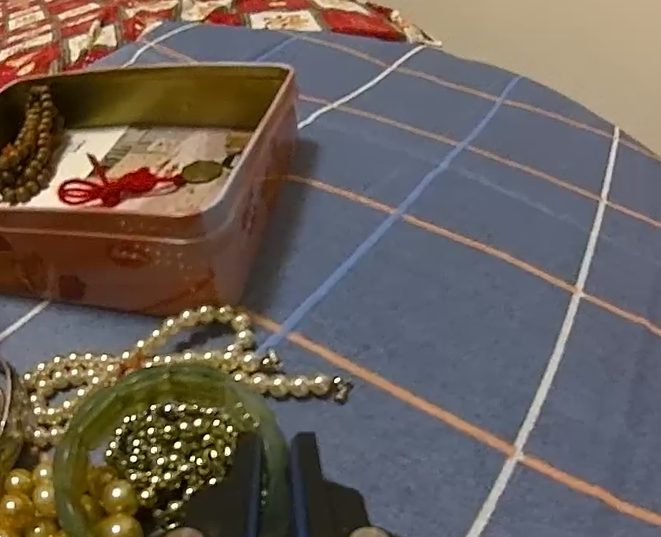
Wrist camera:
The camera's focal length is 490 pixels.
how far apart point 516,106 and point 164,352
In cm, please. around 30.8 cm
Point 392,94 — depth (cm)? around 33.8 cm
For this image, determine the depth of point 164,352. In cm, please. around 16.3 cm
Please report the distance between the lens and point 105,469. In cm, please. around 10.8 cm
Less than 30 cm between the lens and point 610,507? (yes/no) yes
